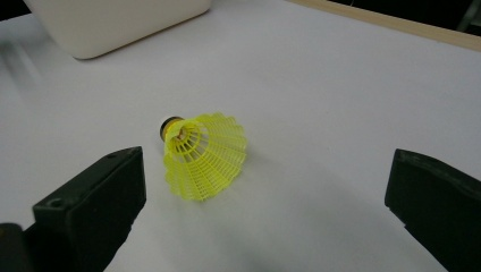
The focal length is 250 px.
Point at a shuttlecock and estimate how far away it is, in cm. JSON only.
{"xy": [203, 154], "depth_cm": 20.5}
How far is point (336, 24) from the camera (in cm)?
35.6
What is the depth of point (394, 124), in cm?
21.3
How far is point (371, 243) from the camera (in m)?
0.150
